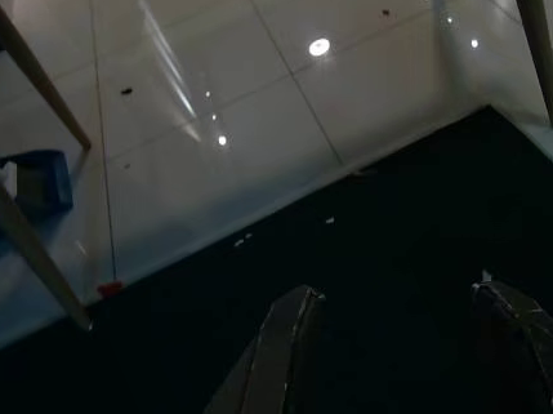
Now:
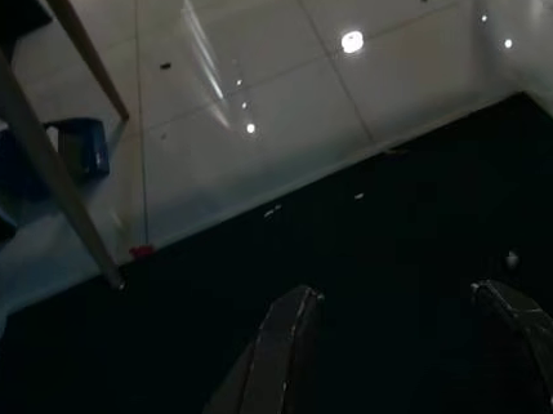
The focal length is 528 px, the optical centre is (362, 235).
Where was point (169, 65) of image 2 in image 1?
[130, 90]
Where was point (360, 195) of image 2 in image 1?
[331, 219]
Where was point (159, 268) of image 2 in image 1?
[129, 305]
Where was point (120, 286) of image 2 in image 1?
[89, 328]
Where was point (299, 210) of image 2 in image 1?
[270, 238]
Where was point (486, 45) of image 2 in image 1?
[450, 58]
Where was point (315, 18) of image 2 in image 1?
[277, 36]
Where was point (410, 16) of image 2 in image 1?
[373, 30]
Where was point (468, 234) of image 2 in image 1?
[442, 254]
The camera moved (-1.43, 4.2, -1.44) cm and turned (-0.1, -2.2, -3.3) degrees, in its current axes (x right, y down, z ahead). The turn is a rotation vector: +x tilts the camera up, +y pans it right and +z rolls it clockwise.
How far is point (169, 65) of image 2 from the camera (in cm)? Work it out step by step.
Same point in image 1: (130, 90)
Lens distortion: small
Corrected for the turn = (130, 90) rotated by (0.1, 2.2, 3.3) degrees = (162, 79)
Shift in y = 79 − 65 = 14 px
Pixels from centre = 79 − 235 = -156 px
Depth = (focal length × move down − pixels from centre × move ahead) ÷ shift = (528 × 4.2 − (-156) × (-1.44)) ÷ 14 = (2217.6 − 224.64) ÷ 14 = 1992.96 ÷ 14 = 142.4 cm
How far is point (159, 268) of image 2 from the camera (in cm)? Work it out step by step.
Same point in image 1: (129, 305)
Lens distortion: small
Corrected for the turn = (129, 305) rotated by (0.1, 2.2, 3.3) degrees = (149, 290)
Shift in y = 290 − 268 = 22 px
Pixels from centre = 290 − 235 = 55 px
Depth = (focal length × move down − pixels from centre × move ahead) ÷ shift = (528 × 4.2 − 55 × (-1.44)) ÷ 22 = (2217.6 − (-79.2)) ÷ 22 = 2296.8 ÷ 22 = 104.4 cm
